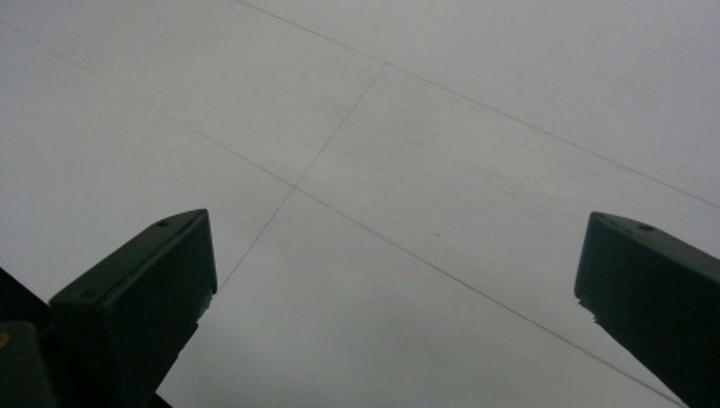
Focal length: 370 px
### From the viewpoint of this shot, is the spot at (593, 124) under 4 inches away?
nope

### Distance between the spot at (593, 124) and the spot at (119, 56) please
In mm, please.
approx. 281 millimeters

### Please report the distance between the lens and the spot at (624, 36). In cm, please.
approx. 21.3 centimeters

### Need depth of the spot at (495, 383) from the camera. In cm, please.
approx. 15.2 centimeters

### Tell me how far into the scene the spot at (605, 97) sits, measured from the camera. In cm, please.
approx. 19.8 centimeters

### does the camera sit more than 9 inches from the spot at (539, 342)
nope

